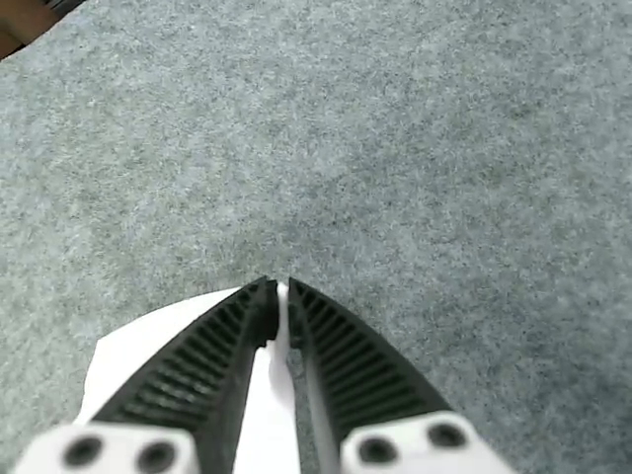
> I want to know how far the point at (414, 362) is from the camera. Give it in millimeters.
179 mm from the camera.
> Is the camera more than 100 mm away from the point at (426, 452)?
no
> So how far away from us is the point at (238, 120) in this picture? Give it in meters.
The camera is 0.219 m from the point at (238, 120).
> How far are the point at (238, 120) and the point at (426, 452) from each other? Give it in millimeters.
Around 179 mm.
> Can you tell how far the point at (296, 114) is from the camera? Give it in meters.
0.213 m or so.
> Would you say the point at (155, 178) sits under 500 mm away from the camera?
yes
